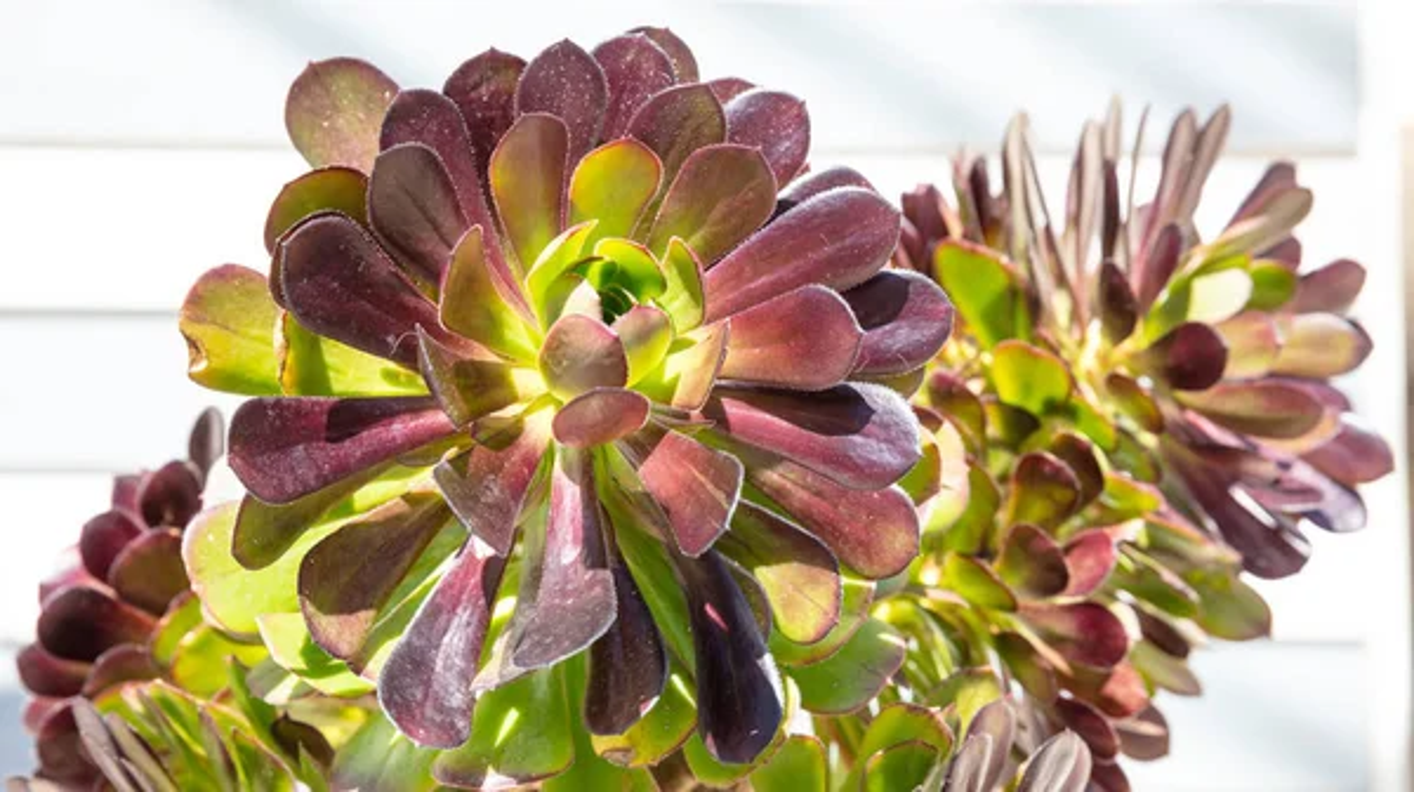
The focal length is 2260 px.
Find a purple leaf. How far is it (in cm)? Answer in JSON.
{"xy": [326, 439], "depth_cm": 49.0}
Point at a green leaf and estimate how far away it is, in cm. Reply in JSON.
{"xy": [338, 368], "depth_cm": 51.1}
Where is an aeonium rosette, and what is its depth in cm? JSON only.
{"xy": [1167, 331], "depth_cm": 69.3}
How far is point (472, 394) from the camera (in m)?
0.494
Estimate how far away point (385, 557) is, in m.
0.511
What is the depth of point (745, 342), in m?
0.511
